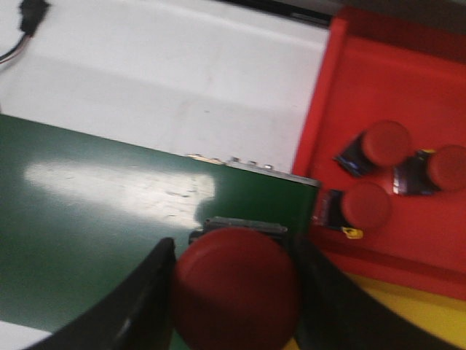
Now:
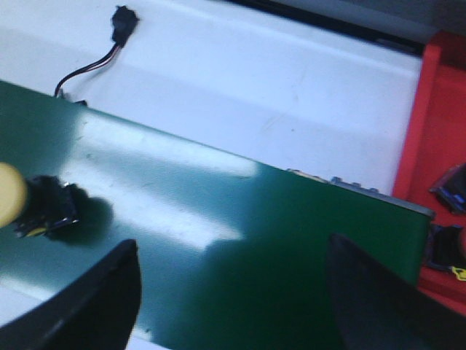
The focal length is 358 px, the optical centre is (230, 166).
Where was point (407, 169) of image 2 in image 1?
[307, 142]
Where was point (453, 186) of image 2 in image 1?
[347, 154]
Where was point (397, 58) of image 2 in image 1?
[306, 32]
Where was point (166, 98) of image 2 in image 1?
[81, 86]
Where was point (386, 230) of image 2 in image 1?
[277, 203]
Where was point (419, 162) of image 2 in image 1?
[324, 134]
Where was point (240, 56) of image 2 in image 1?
[153, 38]
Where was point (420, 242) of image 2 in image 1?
[308, 211]
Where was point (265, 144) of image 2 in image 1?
[181, 126]
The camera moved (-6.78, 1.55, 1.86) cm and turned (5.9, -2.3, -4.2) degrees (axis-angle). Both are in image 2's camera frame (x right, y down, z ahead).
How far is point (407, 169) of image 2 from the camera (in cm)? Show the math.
In image 1: (307, 142)
Lens distortion: small
Without the rotation = (307, 142) rotated by (-5.9, 2.3, 4.2) degrees = (322, 185)
Parallax in x = 322 - 407 = -85 px
Pixels from centre = 322 - 230 = 92 px
Depth = (focal length × move right - pixels from centre × move ahead) / parallax = (358 × (-6.78) - 92 × 1.86) / (-85) = (-2427.24 - 171.12) / (-85) = -2598.36 / (-85) = 30.6 cm
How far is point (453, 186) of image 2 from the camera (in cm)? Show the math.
In image 1: (347, 154)
Lens distortion: small
Without the rotation = (347, 154) rotated by (-5.9, 2.3, 4.2) degrees = (363, 200)
Parallax in x = 363 - 453 = -90 px
Pixels from centre = 363 - 230 = 133 px
Depth = (focal length × move right - pixels from centre × move ahead) / parallax = (358 × (-6.78) - 133 × 1.86) / (-90) = (-2427.24 - 247.38) / (-90) = -2674.62 / (-90) = 29.7 cm
